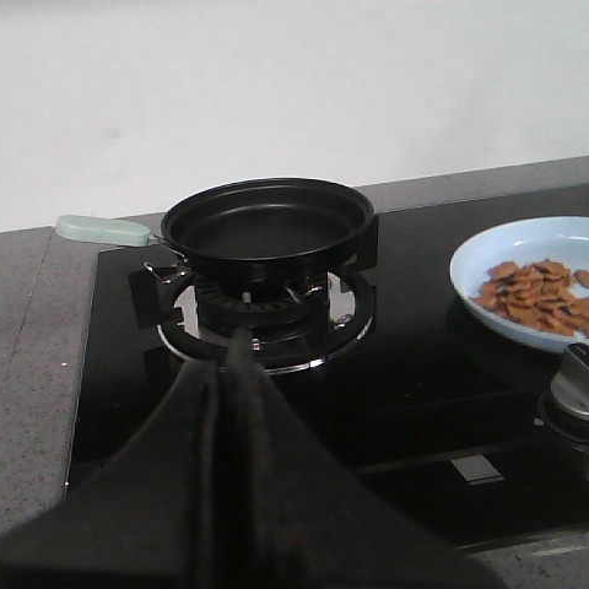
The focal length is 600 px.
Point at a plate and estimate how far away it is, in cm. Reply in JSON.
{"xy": [581, 242], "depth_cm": 52.3}
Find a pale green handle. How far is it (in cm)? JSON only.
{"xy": [76, 227], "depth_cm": 40.5}
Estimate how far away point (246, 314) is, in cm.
44.4
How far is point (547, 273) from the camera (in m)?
0.49
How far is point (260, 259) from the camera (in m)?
0.40
